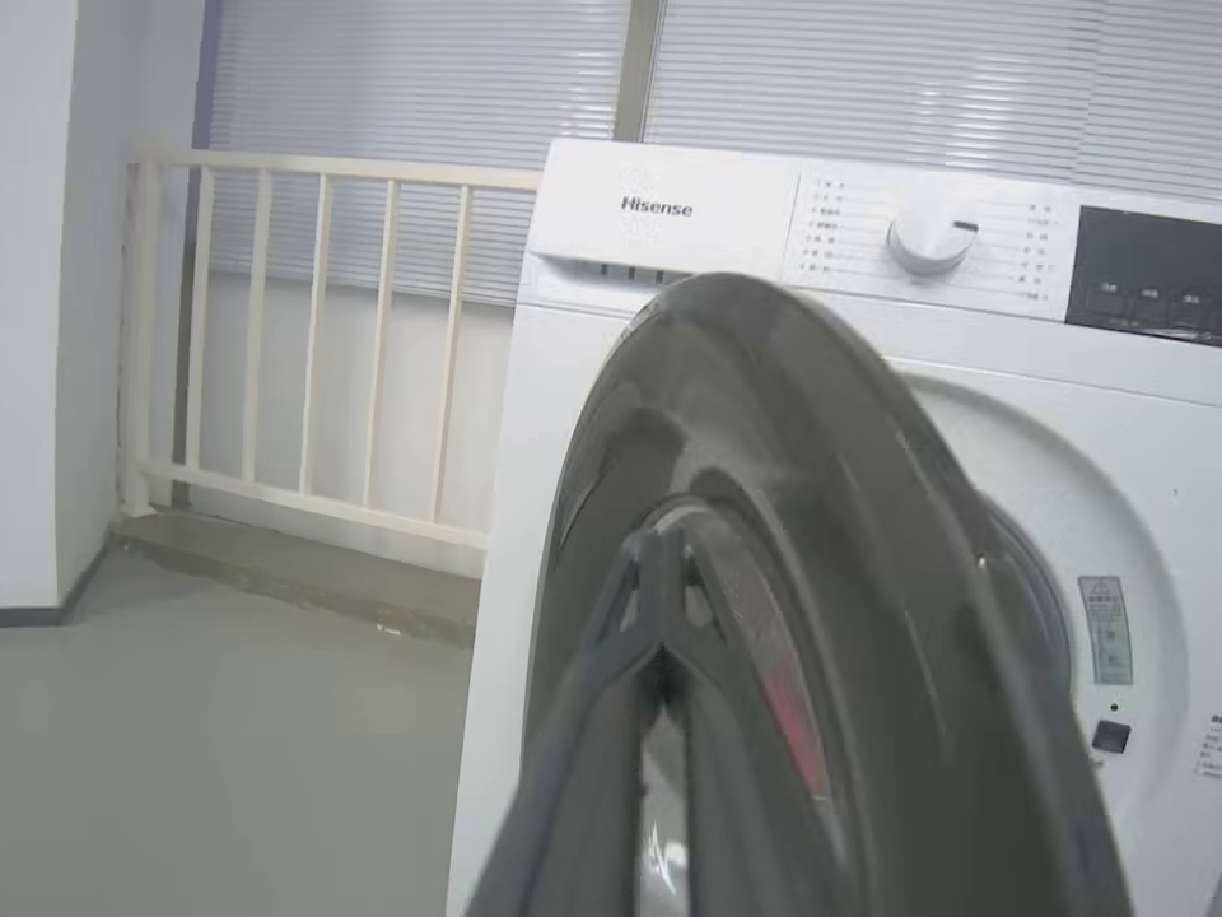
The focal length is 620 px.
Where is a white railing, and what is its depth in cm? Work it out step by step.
Pixel: (397, 173)
Edges: (313, 512), (338, 159)
Span in pixels = sqrt((338 - 313)**2 + (512 - 159)**2) = 354 px
Real span ~ 73.8 cm
Distance from the camera = focal length * real span / span in pixels = 620 * 73.8 / 354 = 129.3 cm
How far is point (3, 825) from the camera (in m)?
0.653
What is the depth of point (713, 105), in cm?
118.2
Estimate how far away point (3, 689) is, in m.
0.849
